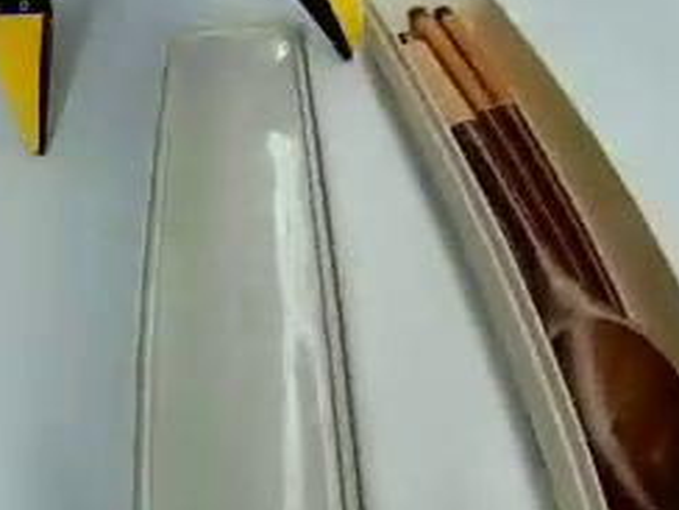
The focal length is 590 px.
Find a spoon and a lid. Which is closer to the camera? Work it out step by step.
Spoon: pixel (633, 419), depth ≈ 11.8 cm
Lid: pixel (249, 363), depth ≈ 14.8 cm
Comparison: 11.8 < 14.8
Closer to the camera: spoon
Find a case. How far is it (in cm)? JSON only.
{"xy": [466, 196], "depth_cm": 15.1}
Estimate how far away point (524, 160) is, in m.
0.169
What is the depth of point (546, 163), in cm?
16.9
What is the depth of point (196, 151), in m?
0.184
